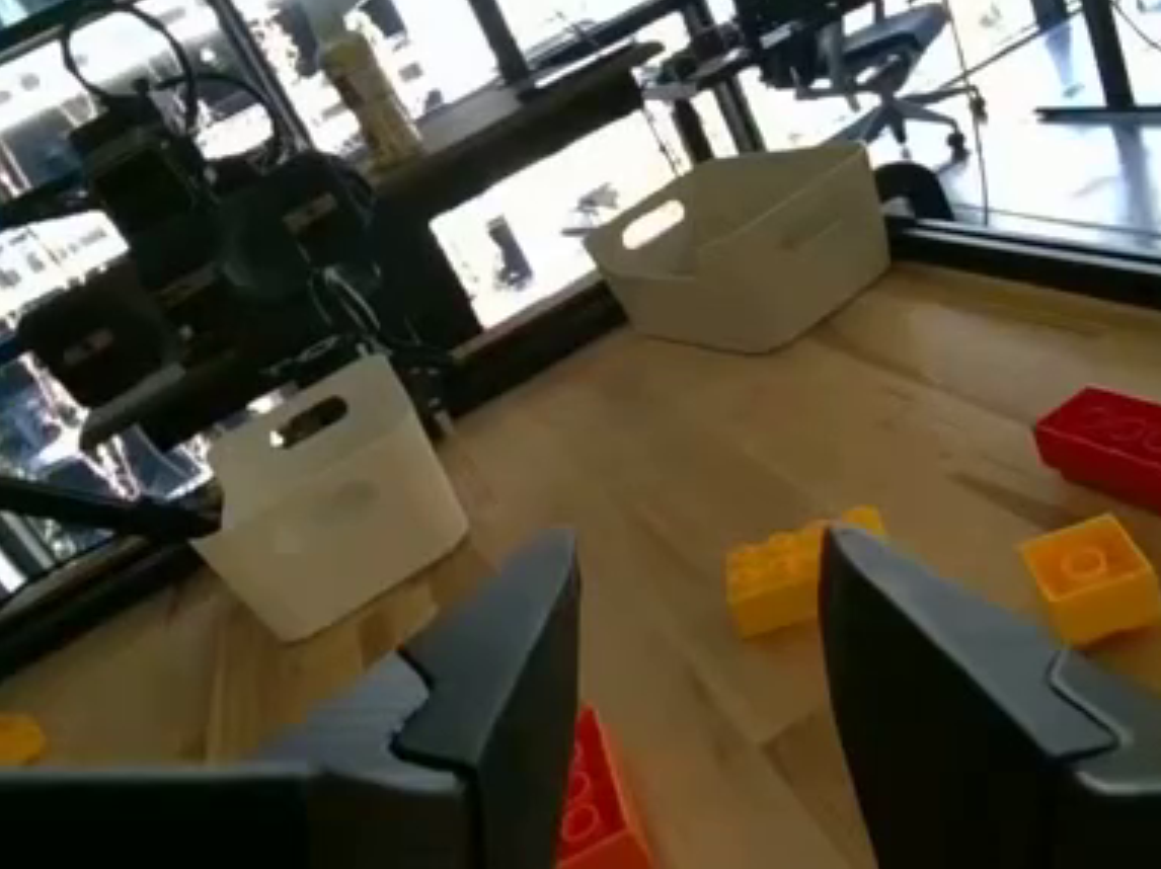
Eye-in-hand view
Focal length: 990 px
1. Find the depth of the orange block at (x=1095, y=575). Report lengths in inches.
Roughly 12 inches
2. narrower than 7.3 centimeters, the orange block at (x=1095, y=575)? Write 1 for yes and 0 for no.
1
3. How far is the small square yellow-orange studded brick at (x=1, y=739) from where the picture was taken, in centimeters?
Roughly 57 centimeters
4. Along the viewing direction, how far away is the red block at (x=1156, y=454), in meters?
Roughly 0.34 meters
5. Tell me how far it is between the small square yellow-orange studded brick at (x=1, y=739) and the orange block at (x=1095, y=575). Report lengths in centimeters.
Roughly 59 centimeters
